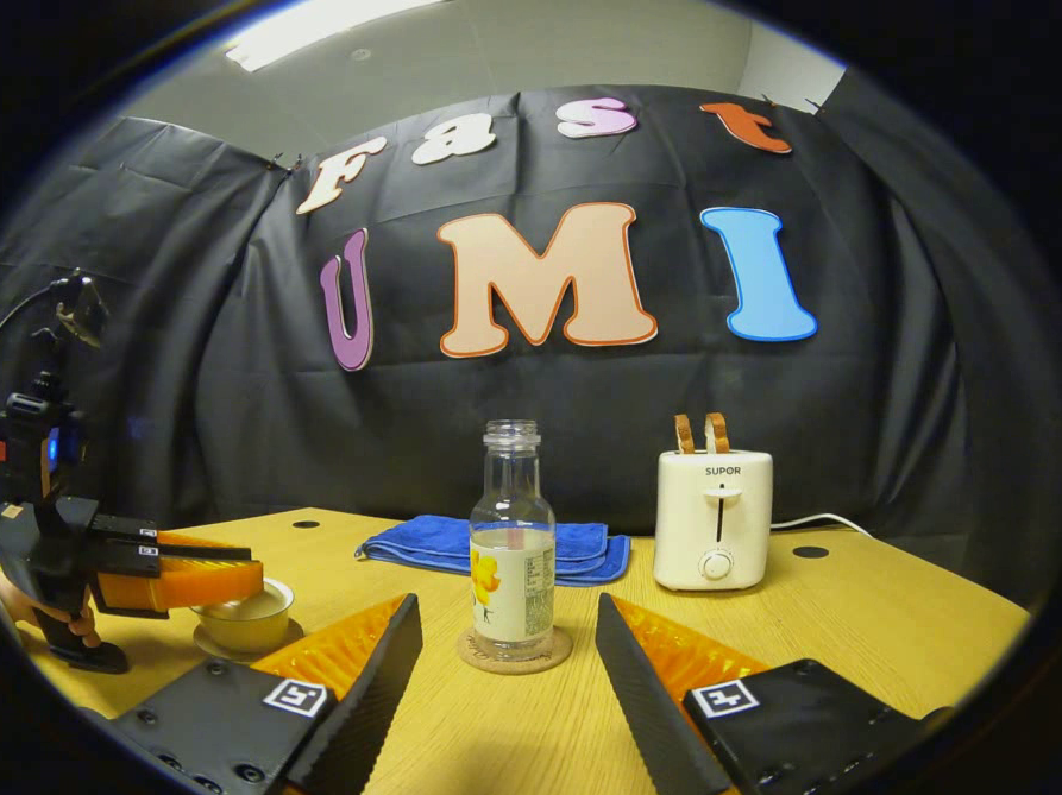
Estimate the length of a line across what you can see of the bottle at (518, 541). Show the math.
Physical span ≈ 5.7 cm
Endpoints: (470, 541), (554, 541)
Span in the image = 554 - 470 = 84 px
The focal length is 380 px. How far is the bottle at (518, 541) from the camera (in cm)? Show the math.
Distance from the camera = focal length * physical span / span in the image = 380 * 5.7 / 84 = 25.8 cm
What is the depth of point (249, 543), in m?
0.509
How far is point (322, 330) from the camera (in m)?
0.775
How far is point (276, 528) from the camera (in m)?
0.627
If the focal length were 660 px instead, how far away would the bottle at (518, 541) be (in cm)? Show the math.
Distance from the camera = focal length * physical span / span in the image = 660 * 5.7 / 84 = 44.8 cm
